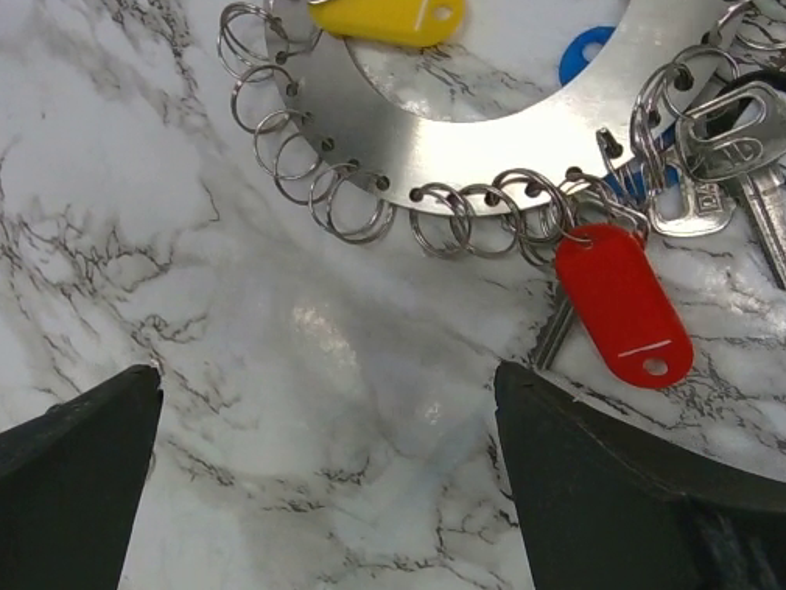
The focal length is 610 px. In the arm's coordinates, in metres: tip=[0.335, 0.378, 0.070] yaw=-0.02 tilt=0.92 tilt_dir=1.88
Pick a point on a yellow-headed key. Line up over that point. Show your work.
Yellow-headed key: pixel (397, 7)
Where the gripper would land: (390, 355)
Error right in the picture ≈ 0.008 m
Error up in the picture ≈ 0.105 m
Picture right, in the arm's axes = (cos(yaw), sin(yaw)) = (cos(-0.02), sin(-0.02)) = (1.000, -0.020)
Picture up, in the arm's axes = (-sin(yaw), cos(yaw)) = (0.020, 1.000)
Move = error right × picture right + error up × picture up = 0.008 × (1.000, -0.020) + 0.105 × (0.020, 1.000) = (0.010, 0.105) m
New position = tip + move = (0.335, 0.378) + (0.010, 0.105) = (0.345, 0.483) m
Length of the move = √(0.010² + 0.105²) = 0.105 m
Lined up already (within 0.02 m)? 0.105 ≥ 0.02, so no
